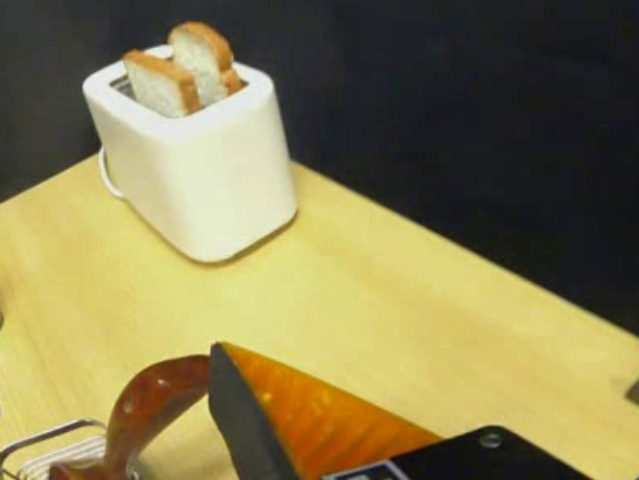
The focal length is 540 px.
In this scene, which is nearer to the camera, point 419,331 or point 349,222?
point 419,331

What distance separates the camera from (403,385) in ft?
1.202

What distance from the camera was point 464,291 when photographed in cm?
42.2

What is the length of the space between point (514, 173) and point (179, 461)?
67.3cm

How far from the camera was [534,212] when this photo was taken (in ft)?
2.693

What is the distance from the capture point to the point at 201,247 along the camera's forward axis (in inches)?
17.78

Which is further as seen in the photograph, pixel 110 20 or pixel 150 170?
pixel 110 20

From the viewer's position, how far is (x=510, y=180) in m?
0.815

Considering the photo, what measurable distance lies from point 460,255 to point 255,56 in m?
0.562

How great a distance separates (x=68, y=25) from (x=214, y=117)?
16.30 inches

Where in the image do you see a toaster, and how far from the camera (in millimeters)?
(191, 153), 381 millimeters

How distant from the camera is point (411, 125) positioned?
0.866 m

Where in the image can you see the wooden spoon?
(130,441)

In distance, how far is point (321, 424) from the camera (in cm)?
11.7

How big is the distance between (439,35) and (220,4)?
0.344 meters

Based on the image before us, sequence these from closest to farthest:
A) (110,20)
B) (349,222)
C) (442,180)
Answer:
1. (349,222)
2. (110,20)
3. (442,180)

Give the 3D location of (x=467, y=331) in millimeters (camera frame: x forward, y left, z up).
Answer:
(393, -119, -81)

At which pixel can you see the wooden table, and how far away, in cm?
[429,309], 41.5 cm

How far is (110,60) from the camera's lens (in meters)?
0.676

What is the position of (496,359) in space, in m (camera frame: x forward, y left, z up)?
(0.370, -0.139, -0.102)
